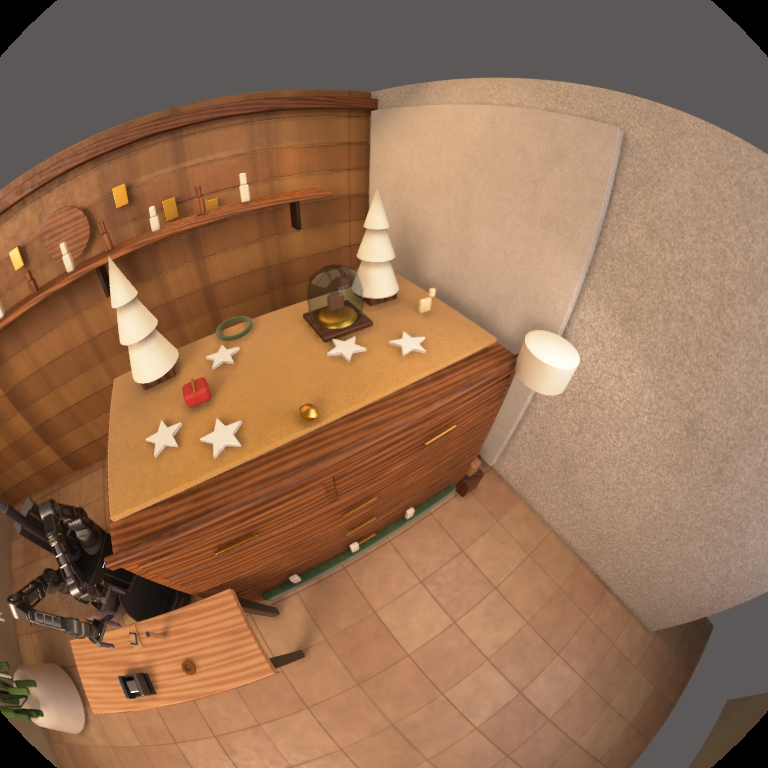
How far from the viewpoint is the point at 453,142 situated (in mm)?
1351

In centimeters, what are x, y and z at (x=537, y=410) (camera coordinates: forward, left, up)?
(180.4, -99.9, -17.3)

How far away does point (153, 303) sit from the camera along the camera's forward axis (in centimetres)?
183.4

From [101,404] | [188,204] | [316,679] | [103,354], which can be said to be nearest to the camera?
[316,679]

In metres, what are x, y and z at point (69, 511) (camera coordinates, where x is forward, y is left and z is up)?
(0.759, 1.438, -0.583)

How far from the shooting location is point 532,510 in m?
2.124

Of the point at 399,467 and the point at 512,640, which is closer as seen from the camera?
the point at 399,467

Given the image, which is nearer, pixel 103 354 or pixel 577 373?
pixel 577 373

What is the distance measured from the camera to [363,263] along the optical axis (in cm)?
146.8

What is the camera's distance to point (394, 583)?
5.746 ft

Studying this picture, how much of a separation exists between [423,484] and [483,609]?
106.8cm

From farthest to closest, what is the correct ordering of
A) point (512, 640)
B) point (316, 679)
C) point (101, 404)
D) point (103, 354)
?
point (101, 404) → point (103, 354) → point (512, 640) → point (316, 679)

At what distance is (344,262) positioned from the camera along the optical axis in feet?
8.816

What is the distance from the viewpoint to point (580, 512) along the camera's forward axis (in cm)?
170.3

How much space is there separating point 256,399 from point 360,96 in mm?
2452

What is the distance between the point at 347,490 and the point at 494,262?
1416 millimetres

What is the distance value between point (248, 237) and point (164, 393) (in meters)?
1.515

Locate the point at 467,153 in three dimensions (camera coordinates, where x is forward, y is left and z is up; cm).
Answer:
(132.4, -47.0, 129.8)

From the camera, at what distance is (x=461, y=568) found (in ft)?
5.980

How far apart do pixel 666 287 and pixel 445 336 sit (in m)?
1.085

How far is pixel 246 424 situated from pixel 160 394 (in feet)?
1.634

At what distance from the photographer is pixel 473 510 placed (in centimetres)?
214.9

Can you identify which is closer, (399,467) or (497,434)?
(399,467)
